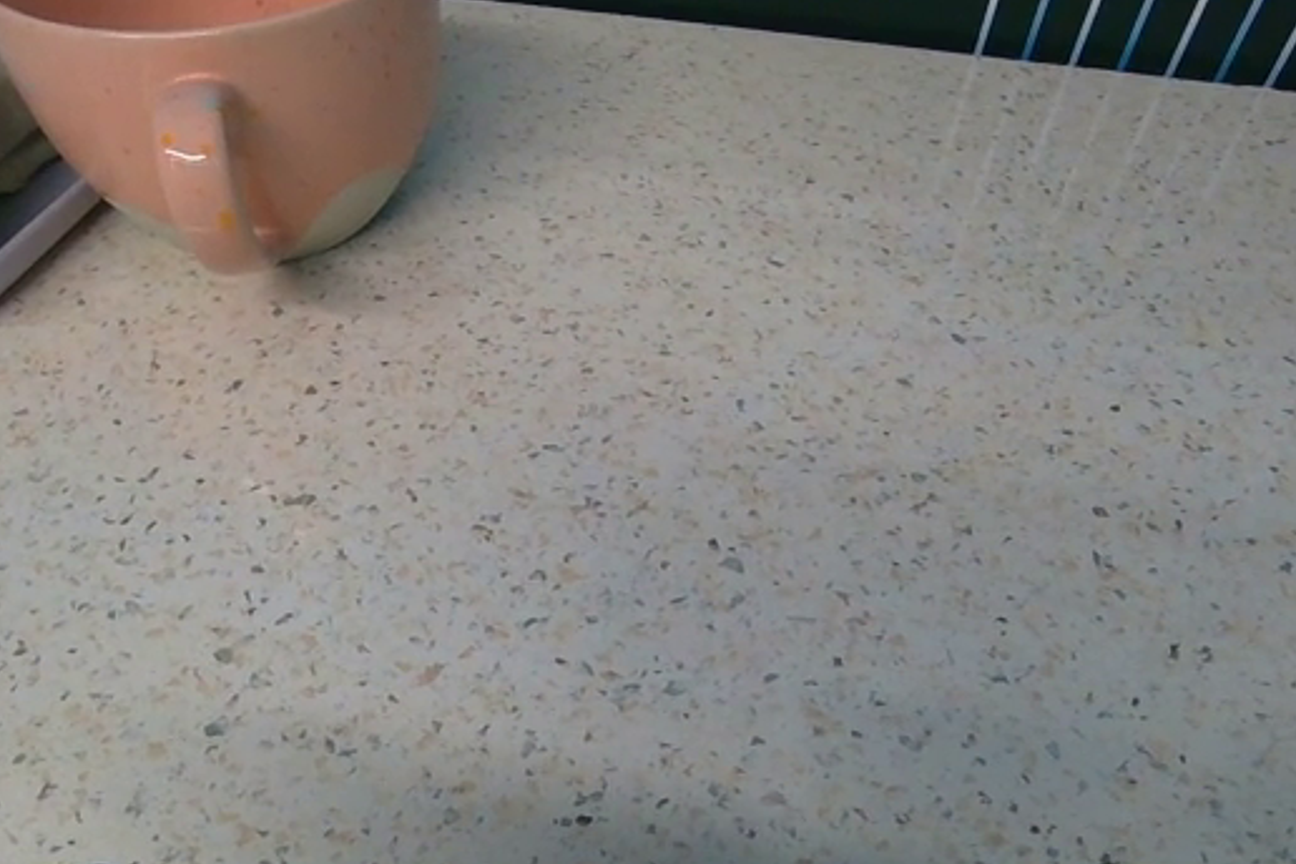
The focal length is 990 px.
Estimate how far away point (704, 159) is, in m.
0.33
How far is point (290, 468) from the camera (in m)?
0.24
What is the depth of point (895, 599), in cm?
21.4
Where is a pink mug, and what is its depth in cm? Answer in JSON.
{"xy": [204, 71], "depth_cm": 21.9}
